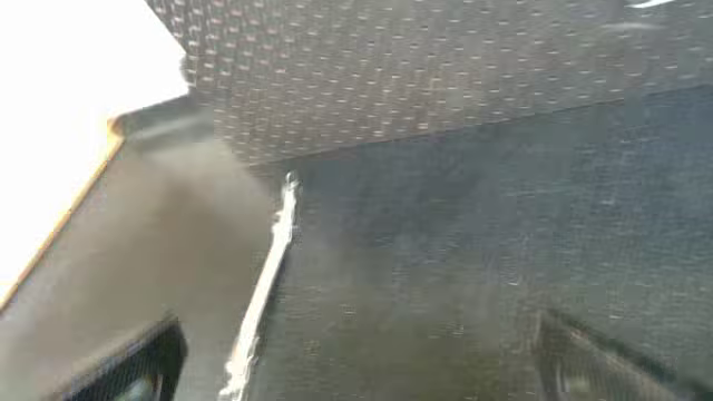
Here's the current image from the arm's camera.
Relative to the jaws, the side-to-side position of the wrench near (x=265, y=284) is 3.7in to the left.
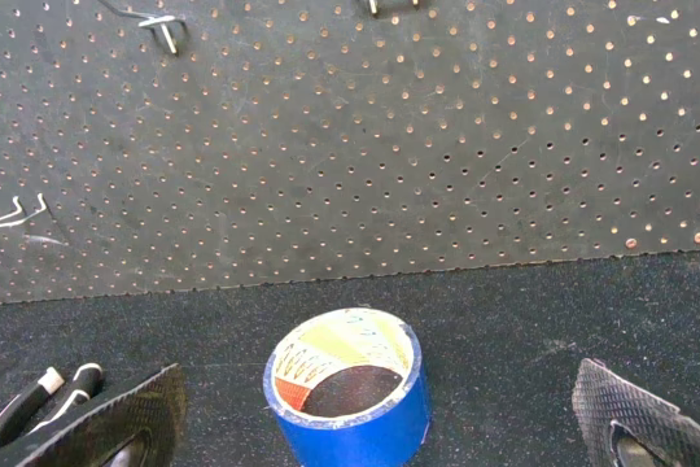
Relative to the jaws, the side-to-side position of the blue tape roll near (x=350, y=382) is 0.9in to the left.
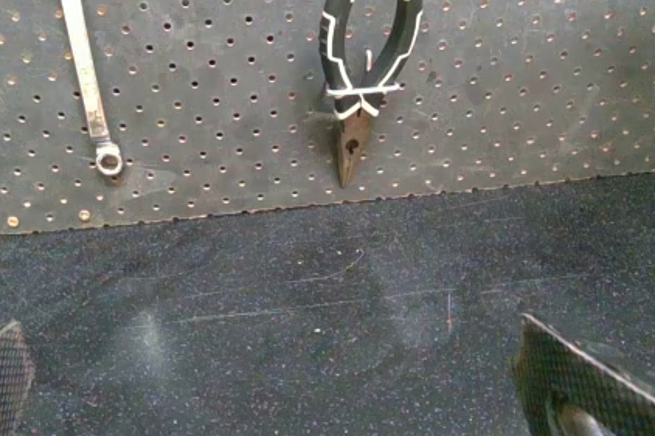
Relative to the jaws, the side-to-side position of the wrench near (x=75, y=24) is 5.0in to the left.
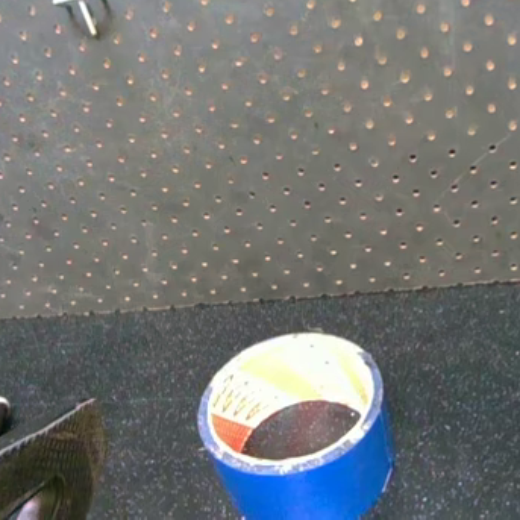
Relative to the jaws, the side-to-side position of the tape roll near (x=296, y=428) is 0.9in to the left.
